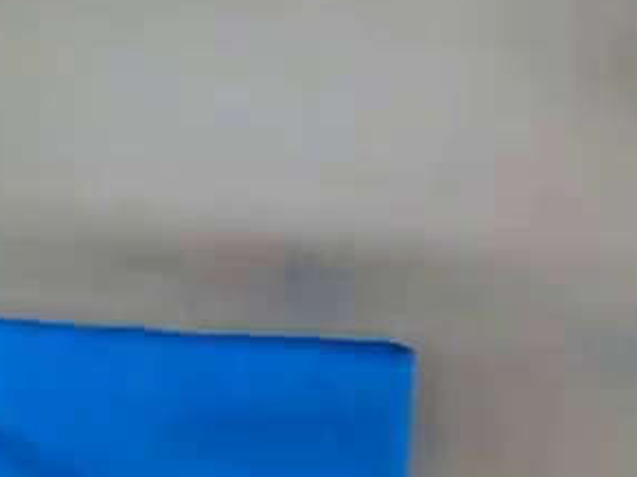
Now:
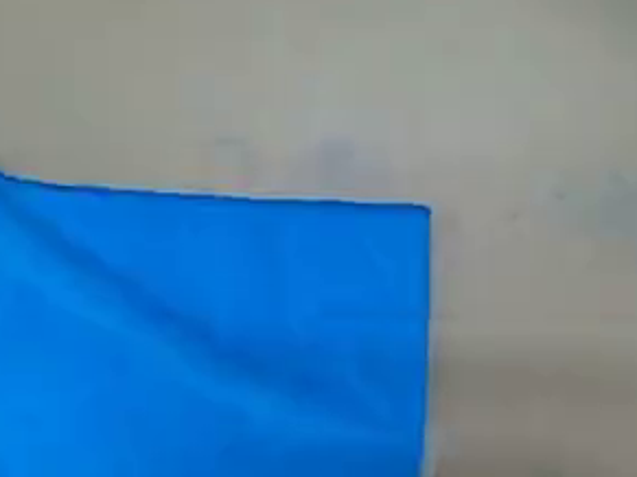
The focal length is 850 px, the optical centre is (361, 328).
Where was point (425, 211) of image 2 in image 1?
[405, 351]
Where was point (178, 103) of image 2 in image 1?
[78, 203]
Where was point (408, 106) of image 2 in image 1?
[384, 217]
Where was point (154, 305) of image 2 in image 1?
[44, 465]
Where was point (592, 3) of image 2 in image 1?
[616, 98]
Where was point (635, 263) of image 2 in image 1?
out of view
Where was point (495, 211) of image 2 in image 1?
[488, 349]
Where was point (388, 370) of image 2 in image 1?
out of view
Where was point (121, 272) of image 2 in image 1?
out of view
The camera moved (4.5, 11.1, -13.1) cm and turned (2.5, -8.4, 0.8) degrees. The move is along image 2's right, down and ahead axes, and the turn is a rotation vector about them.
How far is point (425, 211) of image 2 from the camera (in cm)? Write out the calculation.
Same point in image 1: (405, 351)
Lens distortion: small
Corrected for the turn = (405, 351) rotated by (-2.5, 8.4, -0.8) degrees = (533, 388)
Shift in y = 388 - 211 = 177 px
Pixels from centre = 388 - 328 = 60 px
Depth = (focal length * move down - pixels from centre * move ahead) / shift = (850 * 11.1 - 60 * (-13.1)) / 177 = (9435 - (-786)) / 177 = 10221 / 177 = 57.7 cm
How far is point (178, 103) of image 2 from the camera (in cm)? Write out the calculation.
Same point in image 1: (78, 203)
Lens distortion: small
Corrected for the turn = (78, 203) rotated by (-2.5, 8.4, -0.8) degrees = (211, 248)
Shift in y = 248 - 103 = 145 px
Pixels from centre = 248 - 328 = -80 px
Depth = (focal length * move down - pixels from centre * move ahead) / shift = (850 * 11.1 - (-80) * (-13.1)) / 145 = (9435 - 1048) / 145 = 8387 / 145 = 57.8 cm
